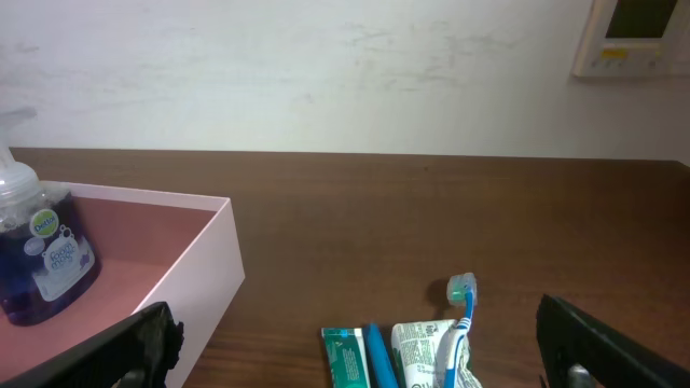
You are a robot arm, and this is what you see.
In standard image pixel coordinates, would the check x(the white cap located at x=19, y=186) > x(the toothpaste tube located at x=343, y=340) pass?
a. yes
b. no
-> b
Suppose a pointer is wrongly resting on the toothpaste tube instead of the white cap located at x=19, y=186. To fix it, should it slide left or right in the picture?
a. left
b. right
-> a
Picture a shutter sliding down over the image from the top. Which gets covered first: the toothpaste tube or the white cap located at x=19, y=186?
a. the toothpaste tube
b. the white cap
-> b
